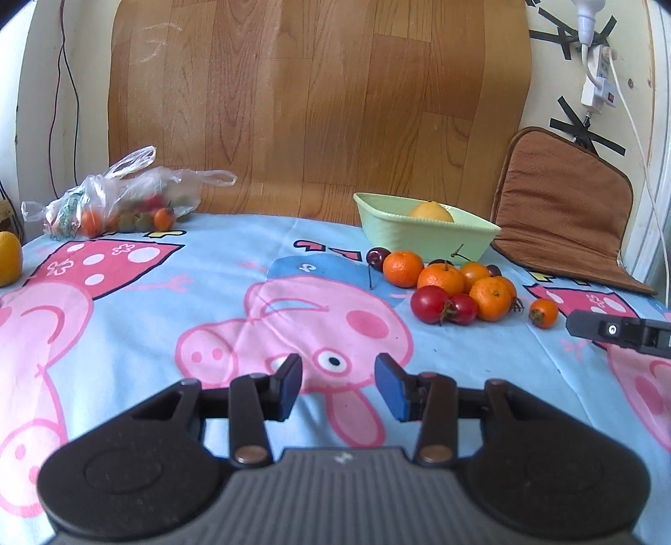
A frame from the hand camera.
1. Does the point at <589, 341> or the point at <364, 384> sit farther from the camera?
the point at <589, 341>
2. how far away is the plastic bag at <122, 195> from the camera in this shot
approximately 33.2 centimetres
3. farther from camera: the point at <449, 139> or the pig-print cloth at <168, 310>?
the point at <449, 139>
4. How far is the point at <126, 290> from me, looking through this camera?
approximately 22.7 centimetres
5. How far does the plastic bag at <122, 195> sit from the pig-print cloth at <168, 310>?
approximately 25.1 centimetres
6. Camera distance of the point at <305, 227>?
approximately 42.0 centimetres
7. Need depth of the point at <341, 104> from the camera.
approximately 41.9 centimetres
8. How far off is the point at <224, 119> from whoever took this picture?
approximately 43.6 centimetres
